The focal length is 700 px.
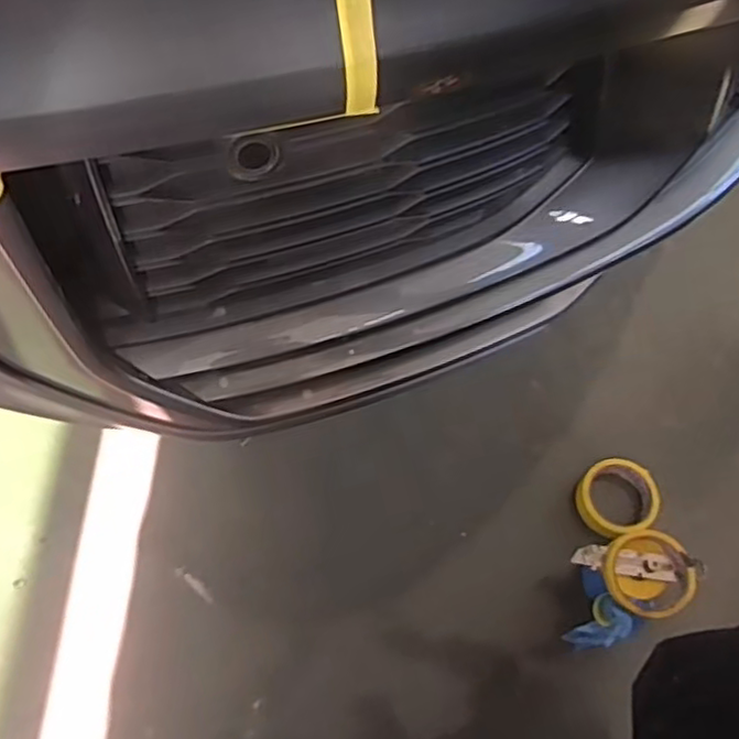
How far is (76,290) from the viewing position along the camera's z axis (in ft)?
1.22

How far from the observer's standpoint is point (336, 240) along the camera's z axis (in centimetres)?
39.4

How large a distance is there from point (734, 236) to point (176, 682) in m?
0.97

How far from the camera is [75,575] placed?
0.82m

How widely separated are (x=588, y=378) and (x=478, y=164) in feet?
2.18

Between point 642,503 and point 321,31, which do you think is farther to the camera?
point 642,503

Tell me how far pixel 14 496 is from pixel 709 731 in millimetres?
773

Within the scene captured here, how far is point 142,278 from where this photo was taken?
1.214 ft

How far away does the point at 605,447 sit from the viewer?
0.97 meters

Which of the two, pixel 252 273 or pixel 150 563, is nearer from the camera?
pixel 252 273

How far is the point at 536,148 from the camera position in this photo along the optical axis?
1.347ft

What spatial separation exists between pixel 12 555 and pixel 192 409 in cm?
55.4

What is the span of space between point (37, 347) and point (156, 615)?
569 mm

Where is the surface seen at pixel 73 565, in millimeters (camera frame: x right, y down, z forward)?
(-350, 232, 830)

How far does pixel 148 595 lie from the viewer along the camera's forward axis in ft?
2.74

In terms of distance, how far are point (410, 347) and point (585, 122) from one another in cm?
17.0

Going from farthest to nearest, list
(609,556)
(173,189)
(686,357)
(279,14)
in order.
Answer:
(686,357) → (609,556) → (173,189) → (279,14)

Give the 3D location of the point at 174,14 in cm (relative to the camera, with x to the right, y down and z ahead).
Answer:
(-6.0, -10.8, 21.9)

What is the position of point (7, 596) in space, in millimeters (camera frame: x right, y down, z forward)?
(-419, 263, 812)

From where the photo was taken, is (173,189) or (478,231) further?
(478,231)

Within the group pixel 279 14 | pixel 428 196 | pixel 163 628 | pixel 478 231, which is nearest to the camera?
pixel 279 14

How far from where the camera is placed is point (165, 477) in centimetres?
88.7

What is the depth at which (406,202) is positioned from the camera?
386mm
